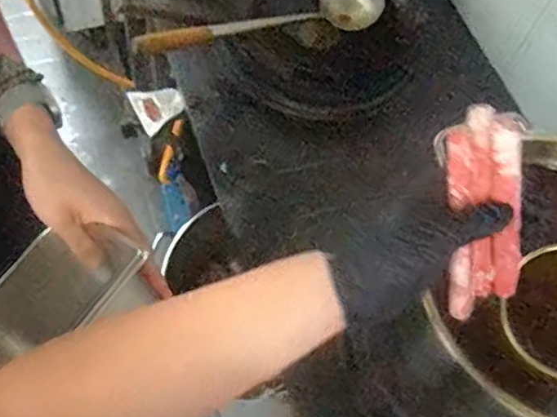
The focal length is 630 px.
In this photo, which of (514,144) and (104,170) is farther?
(104,170)

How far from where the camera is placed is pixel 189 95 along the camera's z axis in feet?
3.307

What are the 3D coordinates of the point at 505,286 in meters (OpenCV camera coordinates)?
(0.171, 0.059, 0.482)

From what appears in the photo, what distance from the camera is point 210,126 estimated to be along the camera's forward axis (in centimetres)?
97.1

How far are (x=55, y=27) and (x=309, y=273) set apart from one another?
1506 mm

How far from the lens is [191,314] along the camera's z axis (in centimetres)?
40.2

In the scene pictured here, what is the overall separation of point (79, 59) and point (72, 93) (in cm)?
10.5

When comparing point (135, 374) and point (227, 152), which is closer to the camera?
point (135, 374)

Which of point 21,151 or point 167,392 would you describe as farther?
point 21,151

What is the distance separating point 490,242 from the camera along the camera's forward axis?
456mm

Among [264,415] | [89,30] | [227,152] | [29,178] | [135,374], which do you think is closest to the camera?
[135,374]

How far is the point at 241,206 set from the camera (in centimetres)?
93.5

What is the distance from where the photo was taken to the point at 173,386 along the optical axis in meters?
0.395

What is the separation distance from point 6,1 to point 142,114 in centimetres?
126.7

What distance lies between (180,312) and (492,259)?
229 mm

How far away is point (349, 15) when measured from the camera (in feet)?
3.438

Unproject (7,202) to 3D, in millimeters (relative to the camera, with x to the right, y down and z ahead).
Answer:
(-315, -7, 726)

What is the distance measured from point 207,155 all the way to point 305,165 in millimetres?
152

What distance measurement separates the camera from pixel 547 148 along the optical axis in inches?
27.26

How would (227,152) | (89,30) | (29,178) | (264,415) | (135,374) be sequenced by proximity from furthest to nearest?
(89,30) > (227,152) > (264,415) > (29,178) > (135,374)

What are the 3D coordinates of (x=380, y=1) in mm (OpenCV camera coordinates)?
(165, -335, 1025)

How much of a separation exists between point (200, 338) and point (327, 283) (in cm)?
8.9

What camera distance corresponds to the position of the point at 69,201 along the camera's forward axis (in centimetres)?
55.0
